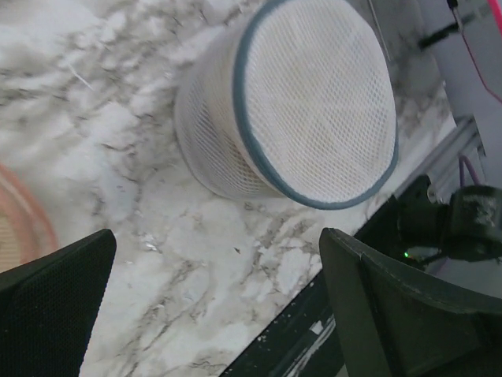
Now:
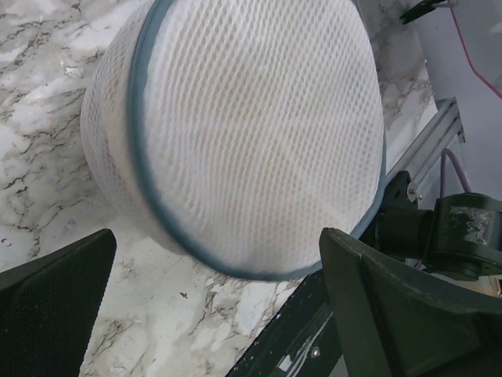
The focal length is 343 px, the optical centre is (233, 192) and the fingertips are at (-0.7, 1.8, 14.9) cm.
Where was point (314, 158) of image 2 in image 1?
[345, 131]
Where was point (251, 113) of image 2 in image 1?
[303, 94]
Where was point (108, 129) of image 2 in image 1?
[213, 97]
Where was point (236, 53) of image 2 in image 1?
[295, 53]
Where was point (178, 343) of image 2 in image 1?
[231, 289]
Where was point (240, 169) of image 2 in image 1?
[296, 129]
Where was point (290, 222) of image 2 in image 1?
[330, 170]
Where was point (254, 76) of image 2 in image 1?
[305, 69]
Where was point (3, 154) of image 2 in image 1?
[123, 127]
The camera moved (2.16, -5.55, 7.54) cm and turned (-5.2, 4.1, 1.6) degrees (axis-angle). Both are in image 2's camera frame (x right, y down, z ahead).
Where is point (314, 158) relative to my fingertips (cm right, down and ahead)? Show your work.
Same point in image 1: (345, 131)
Lens distortion: small
Without the rotation = (345, 131) rotated by (5.2, -4.1, -1.6) degrees = (318, 97)
Parallax in y = 97 − 158 = -61 px
Pixels from centre = 97 − 192 = -95 px
Depth = (focal length × move down − pixels from centre × move ahead) / parallax = (343 × (-5.55) − (-95) × 7.54) / (-61) = (-1903.65 − (-716.3)) / (-61) = -1187.35 / (-61) = 19.5 cm
Right of the camera = (x − centre x) × depth / focal length = (314 − 233) × 19.5 / 343 = 4.6 cm
Down from the camera = (y − centre y) × depth / focal length = (158 − 192) × 19.5 / 343 = -1.9 cm
Offset = (right, down, depth) − fingertips = (4.6, -1.9, 19.5) − (-0.7, 1.8, 14.9) = (5.3, -3.7, 4.6) cm
Would closing now pinch that exact spot? no
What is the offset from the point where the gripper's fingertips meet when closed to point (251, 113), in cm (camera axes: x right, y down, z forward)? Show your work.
Same point in image 1: (303, 94)
Lens distortion: small
Without the rotation = (303, 94) rotated by (5.2, -4.1, -1.6) degrees = (276, 59)
Parallax in y = 59 − 113 = -54 px
Pixels from centre = 59 − 192 = -133 px
Depth = (focal length × move down − pixels from centre × move ahead) / parallax = (343 × (-5.55) − (-133) × 7.54) / (-54) = (-1903.65 − (-1002.82)) / (-54) = -900.83 / (-54) = 16.7 cm
Right of the camera = (x − centre x) × depth / focal length = (251 − 233) × 16.7 / 343 = 0.9 cm
Down from the camera = (y − centre y) × depth / focal length = (113 − 192) × 16.7 / 343 = -3.8 cm
Offset = (right, down, depth) − fingertips = (0.9, -3.8, 16.7) − (-0.7, 1.8, 14.9) = (1.6, -5.6, 1.8) cm
Would closing now pinch that exact spot? no
